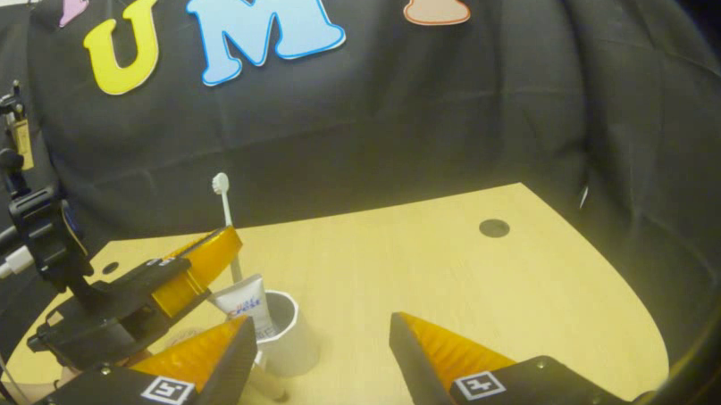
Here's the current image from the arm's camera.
<question>How much distance separates the camera from the spot at (x=105, y=176)?</question>
<answer>0.641 metres.</answer>
<question>Which is the closer of the two, the spot at (x=182, y=188) or the toothpaste @ (x=243, y=304)?</question>
<answer>The toothpaste @ (x=243, y=304).</answer>
<question>Depth estimate for the spot at (x=217, y=347), please.</question>
<answer>0.099 metres.</answer>
<question>Compare the spot at (x=473, y=357) with the cup @ (x=291, y=333): which one is closer to the camera?</question>
<answer>The spot at (x=473, y=357).</answer>
<question>How much more depth does the spot at (x=220, y=87) have than the spot at (x=263, y=4)?</question>
<answer>0.089 metres.</answer>
<question>From where this photo was taken, how far away is the spot at (x=361, y=333)?</question>
<answer>0.313 metres.</answer>
